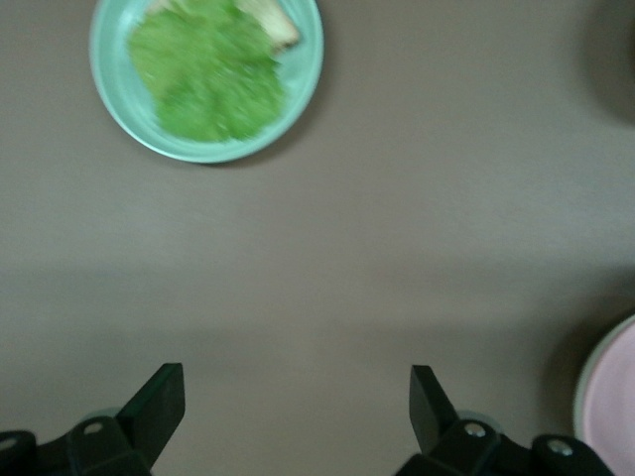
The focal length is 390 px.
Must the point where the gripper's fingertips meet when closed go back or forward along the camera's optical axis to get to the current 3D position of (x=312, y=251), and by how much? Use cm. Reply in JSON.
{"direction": "forward", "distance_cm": 18.1}

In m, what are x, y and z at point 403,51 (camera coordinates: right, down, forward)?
(0.073, -0.169, 0.338)

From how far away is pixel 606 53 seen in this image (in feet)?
1.080

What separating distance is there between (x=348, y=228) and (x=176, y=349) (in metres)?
0.194

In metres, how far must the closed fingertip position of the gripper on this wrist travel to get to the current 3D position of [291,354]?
0.188

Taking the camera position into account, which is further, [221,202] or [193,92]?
[221,202]

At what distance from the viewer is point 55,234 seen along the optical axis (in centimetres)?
35.8

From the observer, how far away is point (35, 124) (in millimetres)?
358

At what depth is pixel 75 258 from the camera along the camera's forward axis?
14.07 inches

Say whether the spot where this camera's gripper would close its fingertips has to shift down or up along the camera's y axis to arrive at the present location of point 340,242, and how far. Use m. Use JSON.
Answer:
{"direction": "up", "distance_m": 0.062}

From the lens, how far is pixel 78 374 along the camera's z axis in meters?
0.358

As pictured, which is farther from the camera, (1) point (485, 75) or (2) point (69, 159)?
(2) point (69, 159)

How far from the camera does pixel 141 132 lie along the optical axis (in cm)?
33.1

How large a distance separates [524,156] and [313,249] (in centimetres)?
20.3

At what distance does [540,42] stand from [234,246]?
323mm

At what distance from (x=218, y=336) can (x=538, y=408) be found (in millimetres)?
292

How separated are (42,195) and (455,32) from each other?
0.407 meters

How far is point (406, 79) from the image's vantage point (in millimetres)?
338

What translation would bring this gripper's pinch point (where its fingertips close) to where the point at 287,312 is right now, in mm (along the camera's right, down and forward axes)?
(-20, 1, 183)

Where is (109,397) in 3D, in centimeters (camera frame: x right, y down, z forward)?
(-19.7, 14.5, 35.7)

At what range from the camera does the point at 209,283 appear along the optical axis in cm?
35.1

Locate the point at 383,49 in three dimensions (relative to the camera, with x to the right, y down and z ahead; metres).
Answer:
(0.056, -0.171, 0.339)

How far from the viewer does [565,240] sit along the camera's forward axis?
33.4 cm

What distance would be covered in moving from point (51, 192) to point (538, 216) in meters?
0.445
